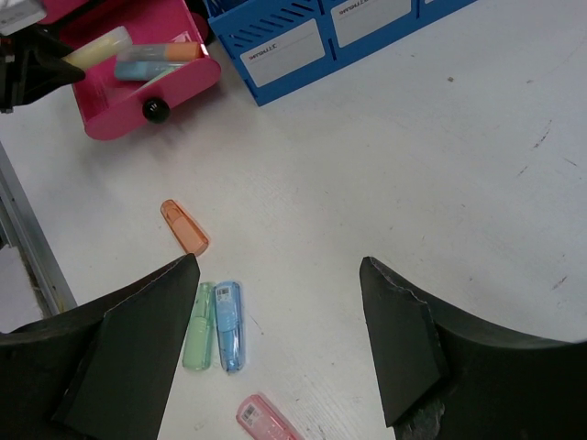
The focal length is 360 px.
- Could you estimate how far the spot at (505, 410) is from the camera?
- The spot at (505, 410) sits about 5.5 cm away.
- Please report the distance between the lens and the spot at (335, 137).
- Estimated at 40.0 cm.
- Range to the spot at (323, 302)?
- 33.7 cm from the camera.
